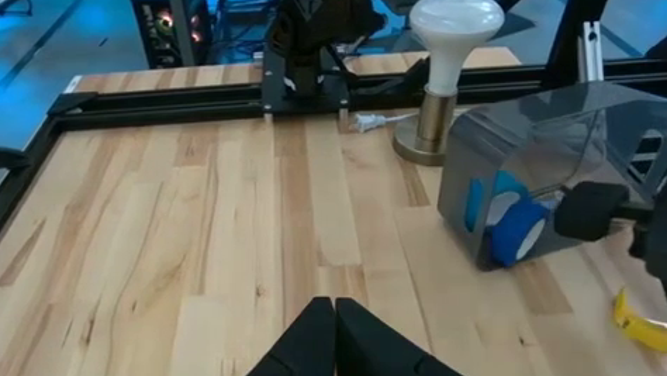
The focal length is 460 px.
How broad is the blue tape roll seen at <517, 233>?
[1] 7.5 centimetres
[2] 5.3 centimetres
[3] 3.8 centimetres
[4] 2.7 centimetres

[3] 3.8 centimetres

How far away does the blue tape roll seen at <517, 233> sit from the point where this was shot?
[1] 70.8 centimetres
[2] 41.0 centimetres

[2] 41.0 centimetres

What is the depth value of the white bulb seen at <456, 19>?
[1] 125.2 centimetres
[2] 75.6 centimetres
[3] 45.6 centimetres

[3] 45.6 centimetres

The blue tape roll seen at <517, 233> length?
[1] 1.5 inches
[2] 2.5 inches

[2] 2.5 inches

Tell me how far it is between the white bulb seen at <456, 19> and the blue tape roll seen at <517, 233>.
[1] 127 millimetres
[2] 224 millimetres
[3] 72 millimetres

[2] 224 millimetres

